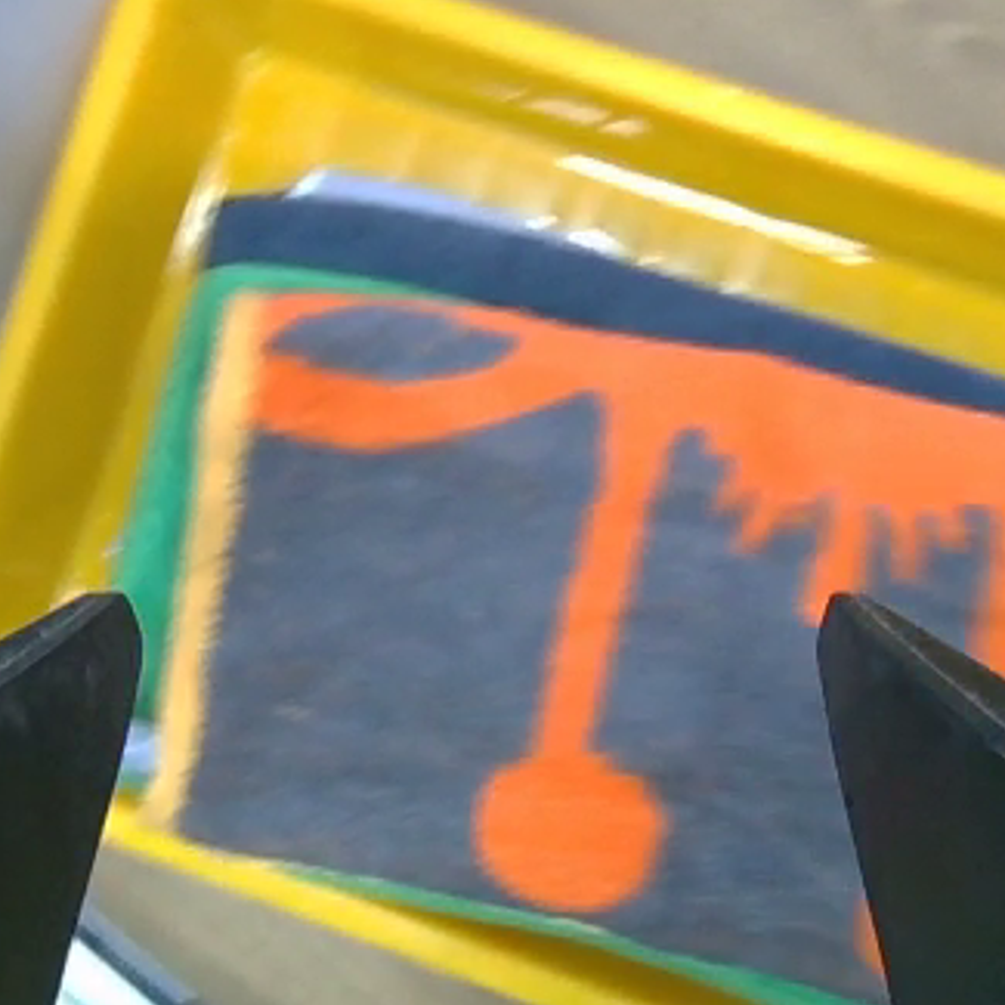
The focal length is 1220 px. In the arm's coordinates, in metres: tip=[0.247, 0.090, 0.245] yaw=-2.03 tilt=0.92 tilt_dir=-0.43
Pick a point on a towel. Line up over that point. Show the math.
Towel: pixel (514, 561)
Where the gripper would land: (521, 582)
Gap right in the image ≈ -0.001 m
Gap up in the image ≈ 0.004 m
Image right, in the arm's axes = (cos(yaw), sin(yaw)) = (cos(-2.03), sin(-2.03)) = (-0.443, -0.896)
Image up, in the arm's axes = (-sin(yaw), cos(yaw)) = (0.896, -0.443)
Move = gap right · image right + gap up · image up = -0.001 · (-0.443, -0.896) + 0.004 · (0.896, -0.443) = (0.004, -0.001) m
Target = tip + move = (0.247, 0.090) + (0.004, -0.001) = (0.251, 0.089) m
Distance to move = √(0.004² + (-0.001)²) = 0.004 m
Lined up already (within 0.02 m)? 0.004 < 0.02, so yes
